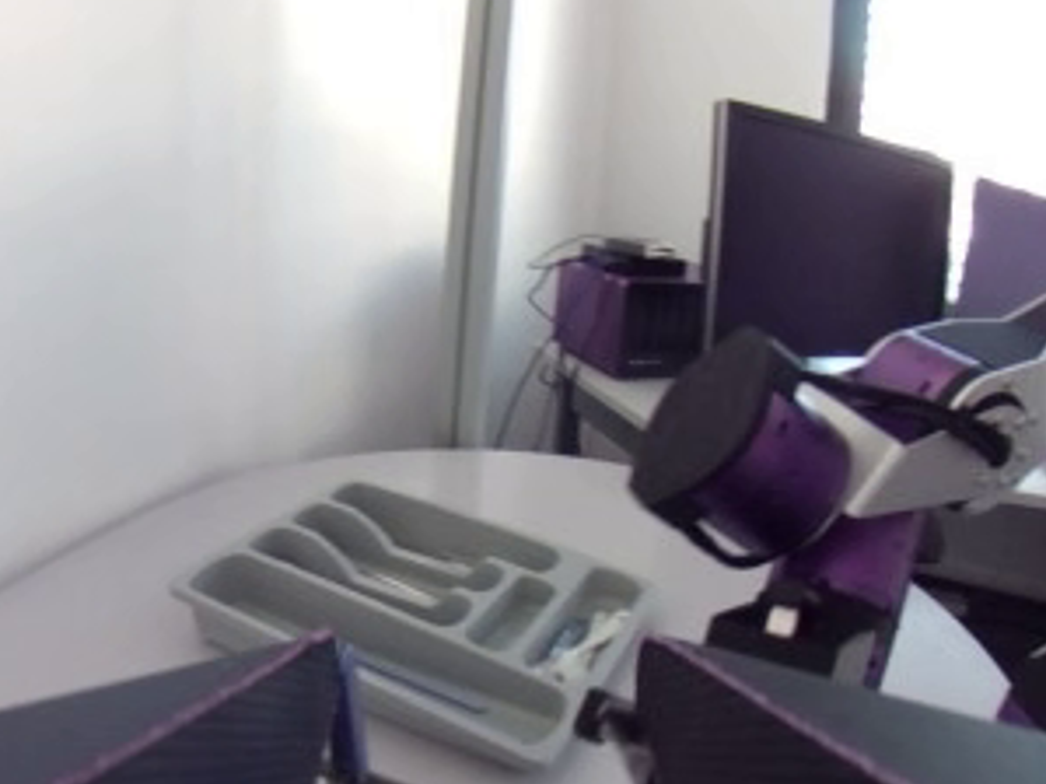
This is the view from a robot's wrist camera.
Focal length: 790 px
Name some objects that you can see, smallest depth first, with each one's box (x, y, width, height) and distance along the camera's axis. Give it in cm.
- gray cutlery tray: [175, 483, 476, 283]; 69.7 cm
- black computer monitor: [707, 102, 245, 255]; 134.5 cm

